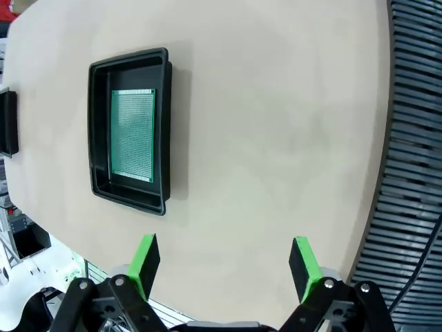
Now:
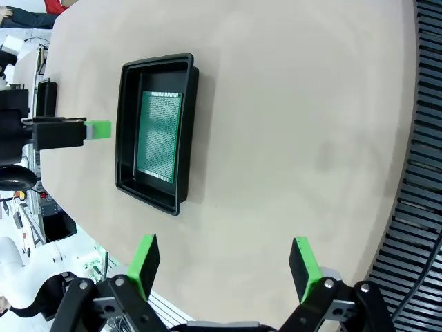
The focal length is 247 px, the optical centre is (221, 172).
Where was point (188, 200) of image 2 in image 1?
[171, 198]
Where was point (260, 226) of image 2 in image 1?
[250, 214]
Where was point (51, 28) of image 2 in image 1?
[5, 36]
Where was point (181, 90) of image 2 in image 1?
[154, 85]
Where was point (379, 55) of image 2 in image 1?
[353, 42]
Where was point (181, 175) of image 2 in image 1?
[164, 172]
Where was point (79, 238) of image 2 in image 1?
[55, 251]
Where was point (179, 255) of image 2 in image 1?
[168, 254]
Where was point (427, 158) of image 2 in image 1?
[406, 134]
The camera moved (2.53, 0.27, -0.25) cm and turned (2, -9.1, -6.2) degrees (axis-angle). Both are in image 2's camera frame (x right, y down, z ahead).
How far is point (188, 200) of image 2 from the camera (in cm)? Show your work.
Match in image 1: (171, 198)
Lens distortion: small
Corrected for the turn = (171, 198) rotated by (-2, 9.1, 6.2) degrees = (208, 203)
Parallax in x = 208 - 188 = 20 px
Pixels from centre = 208 - 221 = -13 px
Depth = (focal length × move right - pixels from centre × move ahead) / parallax = (247 × 2.53 - (-13) × (-0.25)) / 20 = (624.91 - 3.25) / 20 = 621.66 / 20 = 31.1 cm
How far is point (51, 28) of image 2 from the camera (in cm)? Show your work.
Match in image 1: (5, 36)
Lens distortion: too large to triangulate
Depth ≈ 206.5 cm
